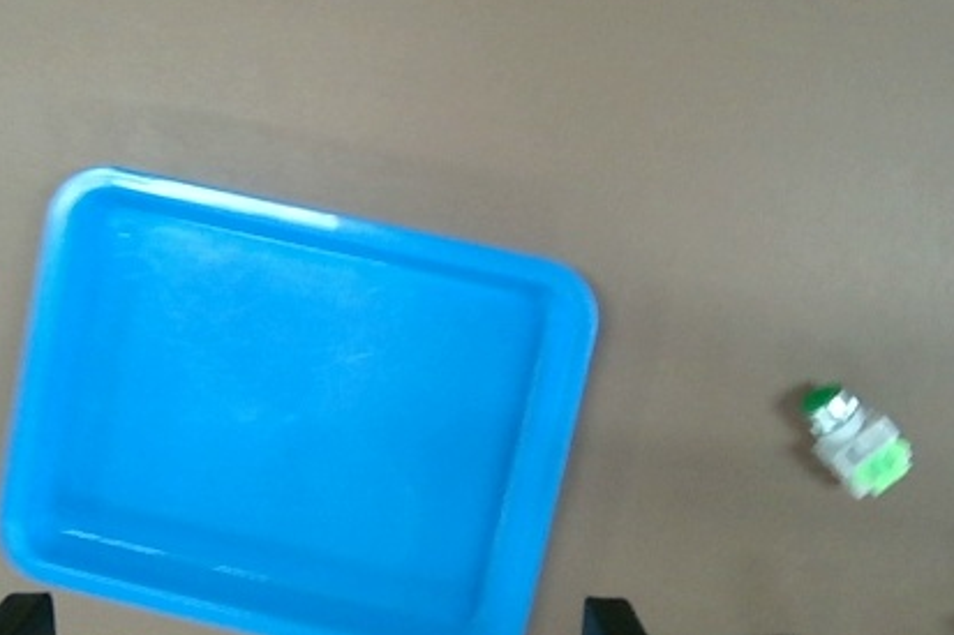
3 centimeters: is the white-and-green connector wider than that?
Yes.
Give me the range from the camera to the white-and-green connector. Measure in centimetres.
Roughly 52.2 centimeters.
